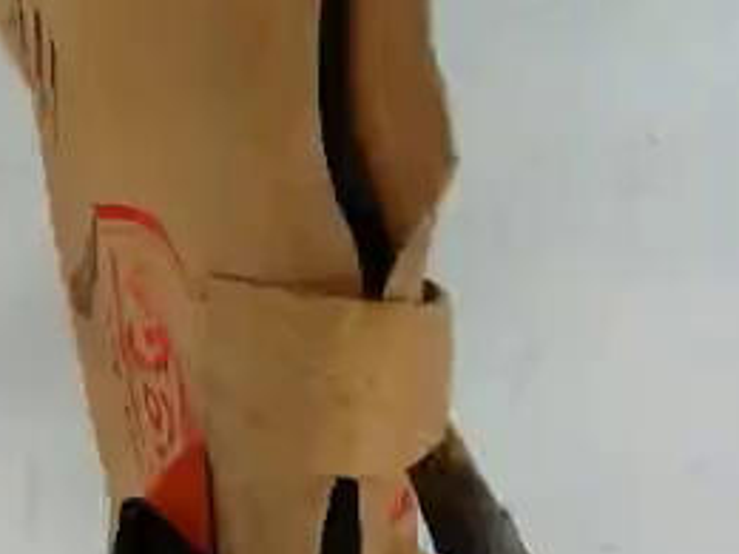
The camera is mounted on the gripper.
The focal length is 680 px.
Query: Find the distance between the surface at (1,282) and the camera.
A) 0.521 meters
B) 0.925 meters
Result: A
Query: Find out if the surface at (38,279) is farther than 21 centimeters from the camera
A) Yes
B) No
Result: A
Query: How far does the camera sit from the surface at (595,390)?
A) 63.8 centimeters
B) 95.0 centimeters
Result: A
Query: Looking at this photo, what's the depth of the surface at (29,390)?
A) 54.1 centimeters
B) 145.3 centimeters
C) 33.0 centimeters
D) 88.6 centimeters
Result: A
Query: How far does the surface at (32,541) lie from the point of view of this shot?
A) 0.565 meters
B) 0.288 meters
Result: A
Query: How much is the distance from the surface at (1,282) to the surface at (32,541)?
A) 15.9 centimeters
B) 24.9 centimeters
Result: B
